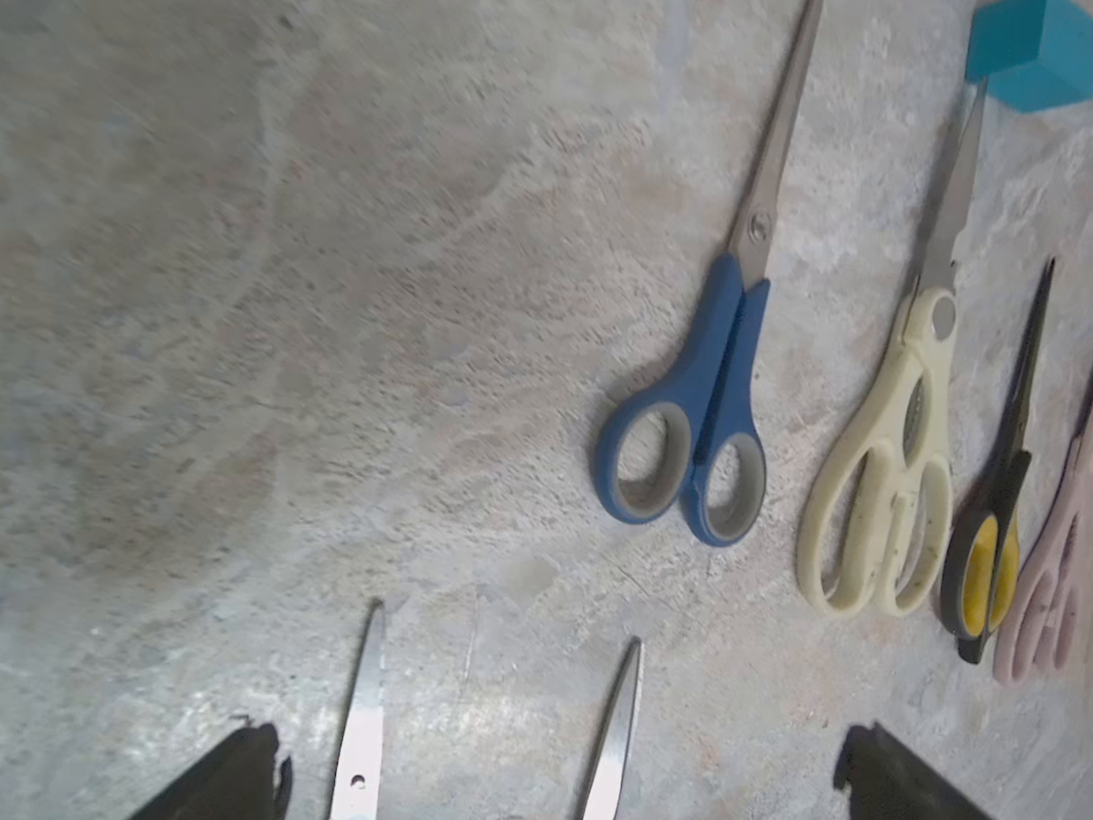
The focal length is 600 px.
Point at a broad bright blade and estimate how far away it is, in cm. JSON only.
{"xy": [957, 191], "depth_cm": 23.3}
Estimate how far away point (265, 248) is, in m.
0.12
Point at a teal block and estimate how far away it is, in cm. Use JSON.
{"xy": [1034, 49], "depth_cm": 21.5}
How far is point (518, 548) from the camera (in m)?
0.16
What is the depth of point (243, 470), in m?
0.12
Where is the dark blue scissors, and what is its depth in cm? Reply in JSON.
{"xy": [699, 397], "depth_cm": 17.5}
